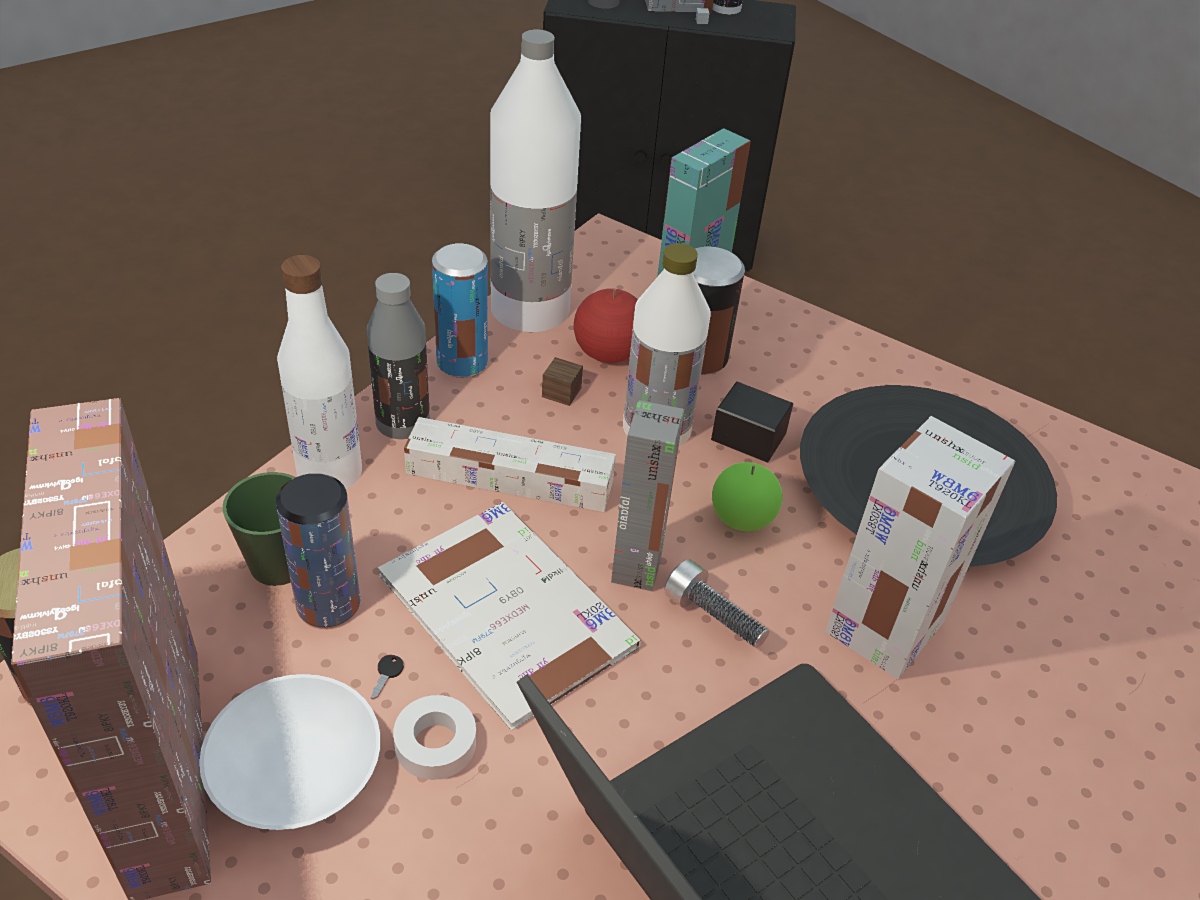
Would you say the box seen at 111,648 or the bolt seen at 712,602 is farther from the camera?
A) the box B) the bolt
Answer: B)
Would you say the surface at 579,781 or the surface at 287,291 is farther from the camera?
A) the surface at 579,781 B) the surface at 287,291
Answer: B)
Would you say the surface at 1147,611 or the surface at 165,670 is farther from the camera?
A) the surface at 165,670 B) the surface at 1147,611
Answer: B)
Could you estimate how far the surface at 1061,473 is from the camera?
A) 0.266m B) 1.134m C) 0.549m D) 0.129m
Answer: B)
How far does the surface at 821,456 lie from the point of view of this shot?
A) 4.981m B) 0.524m C) 1.109m D) 2.351m
Answer: C)
What's the depth of the surface at 1077,444 in this frame?
A) 0.294m B) 0.585m C) 1.167m
Answer: C)
Estimate the true distance between the bolt seen at 712,602 and the box seen at 111,648.
A) 0.236m B) 0.502m
Answer: B)
